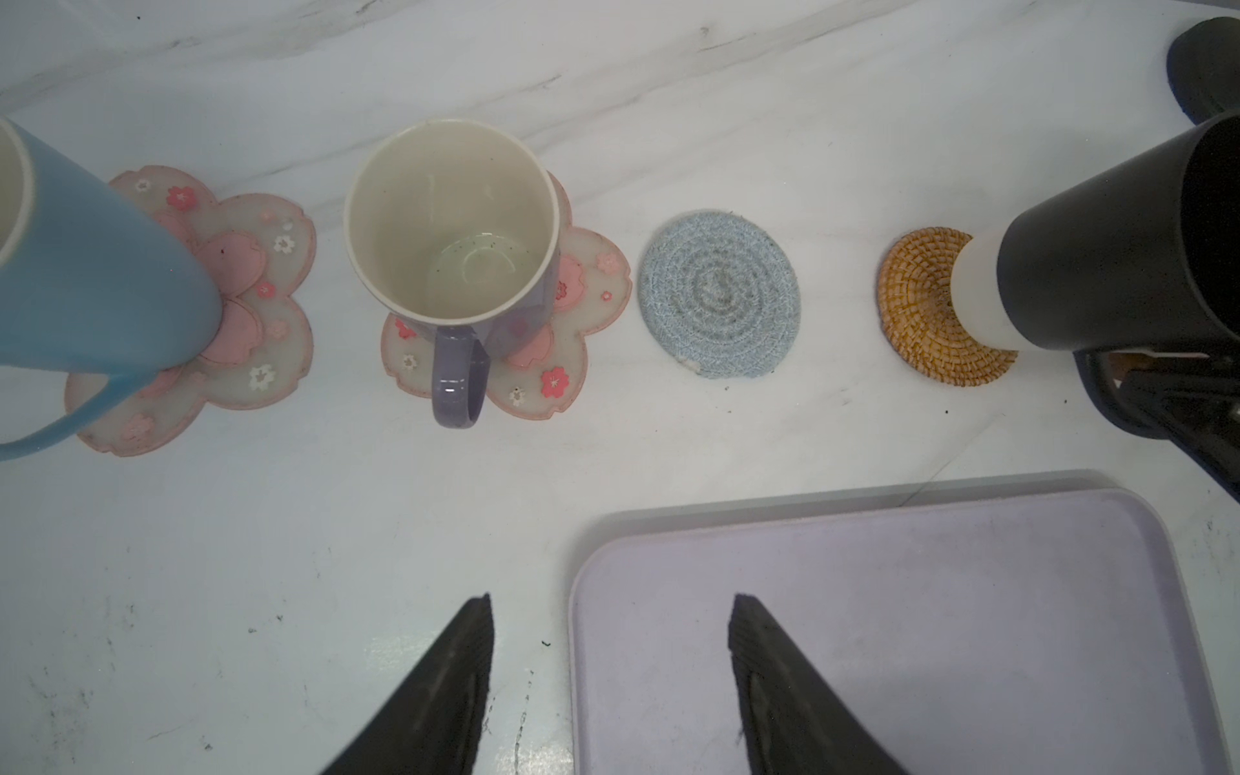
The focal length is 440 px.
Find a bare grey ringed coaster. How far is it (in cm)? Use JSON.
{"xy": [719, 293], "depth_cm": 28.0}
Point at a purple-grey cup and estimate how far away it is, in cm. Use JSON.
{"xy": [456, 228], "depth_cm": 25.2}
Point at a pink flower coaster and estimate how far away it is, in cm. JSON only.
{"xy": [267, 267], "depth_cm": 25.3}
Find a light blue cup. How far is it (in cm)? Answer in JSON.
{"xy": [102, 267], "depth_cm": 17.0}
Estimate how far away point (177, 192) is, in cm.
25.5
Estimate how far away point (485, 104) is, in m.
0.292
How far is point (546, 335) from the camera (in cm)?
26.5
